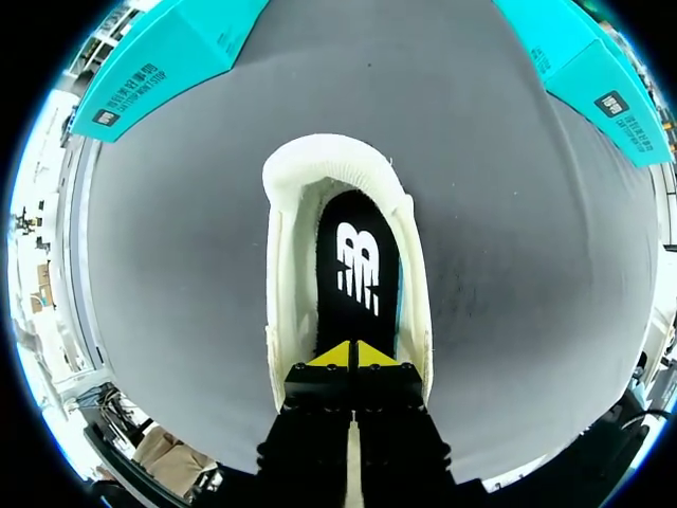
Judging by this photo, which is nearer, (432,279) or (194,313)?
(432,279)

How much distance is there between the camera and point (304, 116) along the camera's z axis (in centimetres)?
16.9

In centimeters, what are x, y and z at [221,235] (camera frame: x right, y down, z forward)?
(-12.9, -2.4, 18.6)

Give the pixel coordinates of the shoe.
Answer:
[318,159]

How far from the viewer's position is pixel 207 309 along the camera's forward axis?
0.195 meters

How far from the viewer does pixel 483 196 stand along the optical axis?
0.166 meters

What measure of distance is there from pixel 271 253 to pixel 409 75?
0.209m

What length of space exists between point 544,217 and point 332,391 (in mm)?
238

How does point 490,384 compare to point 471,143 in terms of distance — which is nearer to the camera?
point 471,143

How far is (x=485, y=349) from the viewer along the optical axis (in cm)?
18.0

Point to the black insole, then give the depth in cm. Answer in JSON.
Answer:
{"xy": [359, 255], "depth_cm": 13.6}

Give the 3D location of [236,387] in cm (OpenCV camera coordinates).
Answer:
(-14.1, 15.1, 20.4)

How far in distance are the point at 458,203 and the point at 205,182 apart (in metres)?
0.244

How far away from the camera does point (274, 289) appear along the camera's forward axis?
9.8 cm

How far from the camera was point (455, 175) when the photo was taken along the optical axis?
0.546 feet

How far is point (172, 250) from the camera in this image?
7.57 inches

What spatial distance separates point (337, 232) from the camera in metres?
0.137

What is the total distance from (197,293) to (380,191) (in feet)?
0.737
